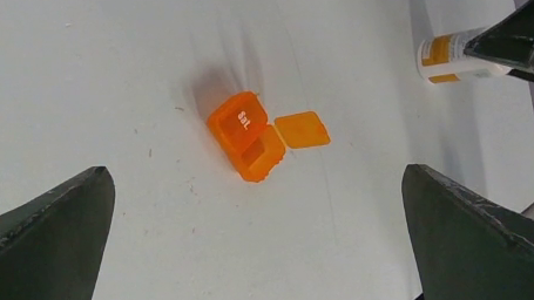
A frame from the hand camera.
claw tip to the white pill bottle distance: 41.2 centimeters
